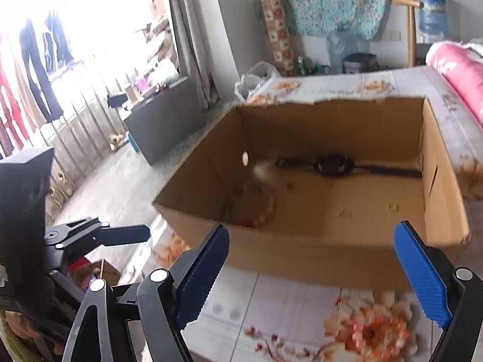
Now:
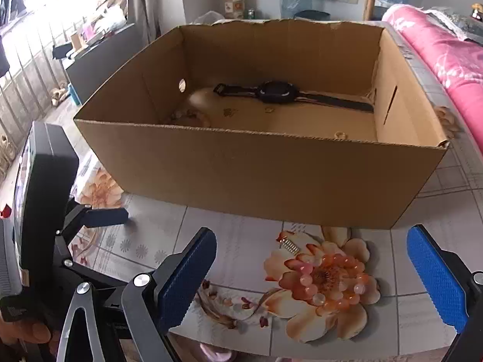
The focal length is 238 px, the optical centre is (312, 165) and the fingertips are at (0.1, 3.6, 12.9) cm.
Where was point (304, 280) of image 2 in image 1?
[355, 335]
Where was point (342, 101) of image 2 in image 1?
[393, 170]
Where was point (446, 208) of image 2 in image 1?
out of view
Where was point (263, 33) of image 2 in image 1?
[315, 112]
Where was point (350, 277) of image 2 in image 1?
[394, 334]
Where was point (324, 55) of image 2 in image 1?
[373, 129]
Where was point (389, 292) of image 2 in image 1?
[425, 345]
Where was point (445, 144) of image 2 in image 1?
[467, 239]
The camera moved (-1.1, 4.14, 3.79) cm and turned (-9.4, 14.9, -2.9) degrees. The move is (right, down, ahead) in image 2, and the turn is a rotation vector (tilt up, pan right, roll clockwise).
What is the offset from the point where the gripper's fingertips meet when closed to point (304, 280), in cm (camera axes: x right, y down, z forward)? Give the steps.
Same point in image 1: (355, 335)
Lens distortion: too large to triangulate
Depth by eye ≈ 16.8 cm
Right of the camera ≈ -0.7 cm
Down from the camera ≈ 8.9 cm
Offset = (right, down, depth) - fingertips = (-0.7, 8.9, 16.8) - (0.1, 3.6, 12.9) = (-0.8, 5.3, 3.9) cm
Is that point where the fingertips would close? no
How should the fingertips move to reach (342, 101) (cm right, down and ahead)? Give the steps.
Same point in image 1: (393, 170)
Lens distortion: too large to triangulate
Depth by eye ≈ 32.0 cm
Right of the camera ≈ 4.0 cm
Down from the camera ≈ -8.9 cm
Offset = (right, down, depth) - fingertips = (4.0, -8.9, 32.0) - (0.1, 3.6, 12.9) = (3.9, -12.5, 19.1) cm
Is that point where the fingertips would close? no
